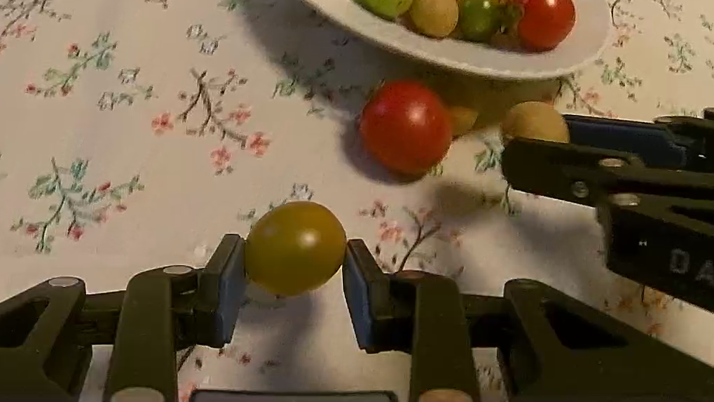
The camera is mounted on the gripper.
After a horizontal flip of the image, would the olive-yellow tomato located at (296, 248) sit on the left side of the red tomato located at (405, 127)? no
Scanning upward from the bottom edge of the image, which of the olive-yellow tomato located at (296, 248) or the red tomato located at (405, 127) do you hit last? the red tomato
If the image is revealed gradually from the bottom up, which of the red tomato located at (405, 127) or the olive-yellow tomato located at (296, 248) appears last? the red tomato
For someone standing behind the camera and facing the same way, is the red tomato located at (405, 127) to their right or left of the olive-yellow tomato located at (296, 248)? right
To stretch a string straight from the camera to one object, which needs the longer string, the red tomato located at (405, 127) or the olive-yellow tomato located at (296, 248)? the red tomato
